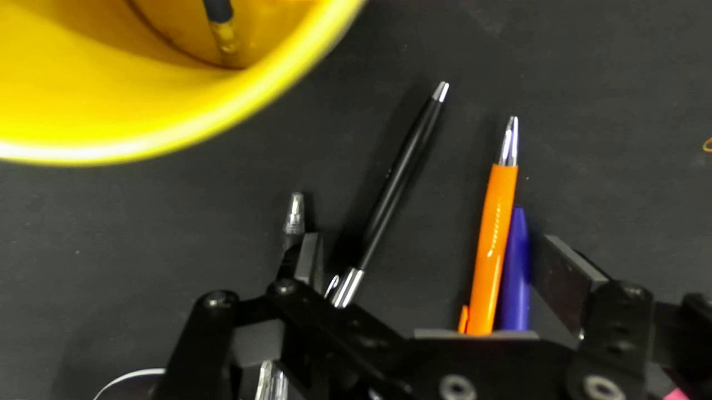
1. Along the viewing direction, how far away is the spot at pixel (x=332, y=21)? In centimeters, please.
3.9 cm.
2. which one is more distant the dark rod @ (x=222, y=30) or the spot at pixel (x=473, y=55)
The spot at pixel (x=473, y=55).
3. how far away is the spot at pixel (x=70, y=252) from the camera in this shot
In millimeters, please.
159 mm.
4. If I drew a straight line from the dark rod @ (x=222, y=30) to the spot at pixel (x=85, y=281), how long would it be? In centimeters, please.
12.8 cm.
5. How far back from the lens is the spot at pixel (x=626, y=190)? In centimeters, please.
15.0 cm.
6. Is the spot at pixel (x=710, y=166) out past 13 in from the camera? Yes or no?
No.
